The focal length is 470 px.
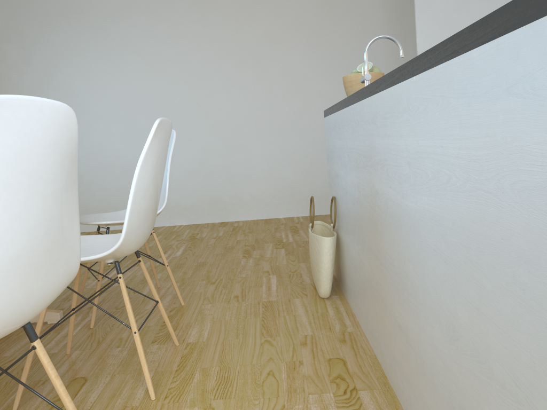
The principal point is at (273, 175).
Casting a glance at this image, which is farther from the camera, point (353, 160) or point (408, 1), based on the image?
point (408, 1)

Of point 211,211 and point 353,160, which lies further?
point 211,211

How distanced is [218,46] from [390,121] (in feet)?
12.7

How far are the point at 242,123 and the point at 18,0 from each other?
2578mm

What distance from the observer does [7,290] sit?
874 mm

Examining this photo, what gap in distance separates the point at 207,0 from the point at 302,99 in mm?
1392

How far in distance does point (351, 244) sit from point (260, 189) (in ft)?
9.66

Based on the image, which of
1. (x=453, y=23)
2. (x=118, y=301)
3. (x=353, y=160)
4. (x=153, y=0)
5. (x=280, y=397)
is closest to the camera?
(x=280, y=397)

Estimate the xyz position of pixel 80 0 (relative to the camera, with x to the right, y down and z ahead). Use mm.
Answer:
(-1962, -1773, 4804)

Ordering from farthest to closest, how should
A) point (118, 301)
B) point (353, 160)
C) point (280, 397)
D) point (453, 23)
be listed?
point (453, 23) > point (118, 301) > point (353, 160) > point (280, 397)

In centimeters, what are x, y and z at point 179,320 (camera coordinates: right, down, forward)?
(-44, 67, 219)

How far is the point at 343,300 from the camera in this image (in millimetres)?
2302

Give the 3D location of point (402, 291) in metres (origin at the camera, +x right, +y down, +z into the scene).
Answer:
(0.35, 0.31, 1.27)

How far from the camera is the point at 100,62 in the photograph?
4848 millimetres

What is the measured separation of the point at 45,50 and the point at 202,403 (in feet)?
14.6

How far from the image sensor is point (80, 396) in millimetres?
1558

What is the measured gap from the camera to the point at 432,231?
1000 millimetres

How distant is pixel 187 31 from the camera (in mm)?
4837

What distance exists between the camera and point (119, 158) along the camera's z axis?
4915 millimetres

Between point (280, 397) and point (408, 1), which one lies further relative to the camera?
point (408, 1)

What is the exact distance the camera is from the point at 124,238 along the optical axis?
4.81 feet

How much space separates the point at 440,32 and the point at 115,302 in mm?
2909

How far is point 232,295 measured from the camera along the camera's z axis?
8.20 feet
